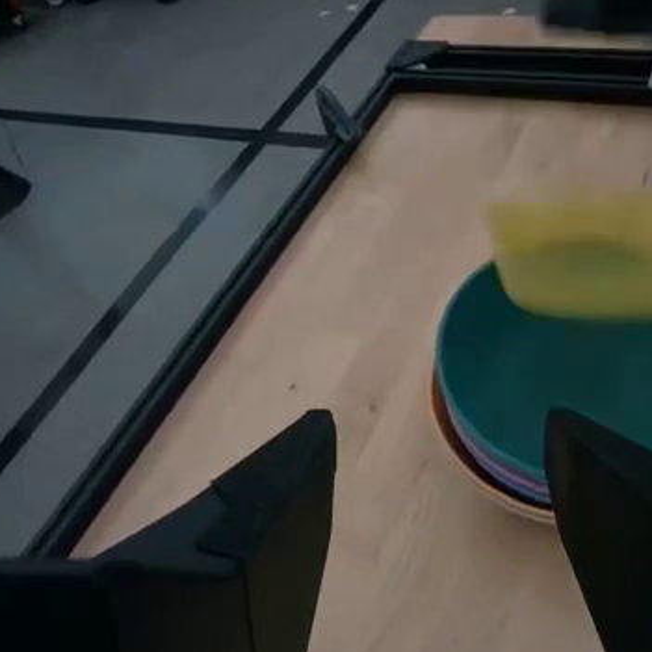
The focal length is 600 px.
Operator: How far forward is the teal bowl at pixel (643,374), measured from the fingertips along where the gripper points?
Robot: Around 8.8 in.
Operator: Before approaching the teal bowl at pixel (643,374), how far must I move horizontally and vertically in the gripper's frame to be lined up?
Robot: 5.3 in right, then 3.3 in down.
